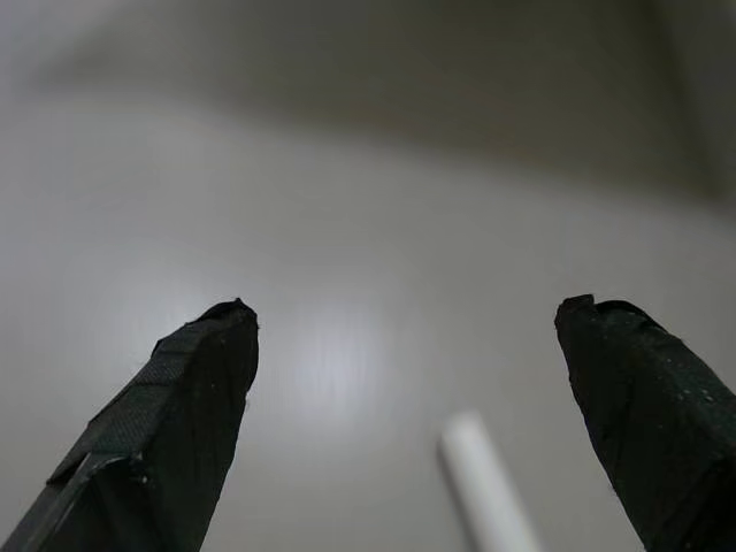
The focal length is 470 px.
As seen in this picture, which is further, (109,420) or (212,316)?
(212,316)

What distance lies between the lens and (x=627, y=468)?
0.255 feet

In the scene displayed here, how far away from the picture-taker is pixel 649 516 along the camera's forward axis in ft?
0.24

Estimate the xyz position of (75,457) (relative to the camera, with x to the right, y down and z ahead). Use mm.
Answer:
(-38, 24, 61)

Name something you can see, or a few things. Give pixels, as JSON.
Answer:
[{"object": "white tube", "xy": [488, 483]}]

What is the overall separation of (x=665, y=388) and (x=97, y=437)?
7.9 cm

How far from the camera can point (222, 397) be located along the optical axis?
0.277ft

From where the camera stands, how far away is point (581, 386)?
3.63 inches

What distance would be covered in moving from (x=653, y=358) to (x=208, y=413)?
7.1cm

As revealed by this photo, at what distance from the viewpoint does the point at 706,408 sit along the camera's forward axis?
2.42 inches

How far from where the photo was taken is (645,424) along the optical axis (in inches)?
2.82

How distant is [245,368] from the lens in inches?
3.96

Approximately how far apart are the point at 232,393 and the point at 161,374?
23mm

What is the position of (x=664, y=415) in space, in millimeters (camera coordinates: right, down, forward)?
(43, 20, 67)

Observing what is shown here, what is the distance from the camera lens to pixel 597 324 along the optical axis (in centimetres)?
8.5

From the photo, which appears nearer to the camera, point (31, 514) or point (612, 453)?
point (31, 514)
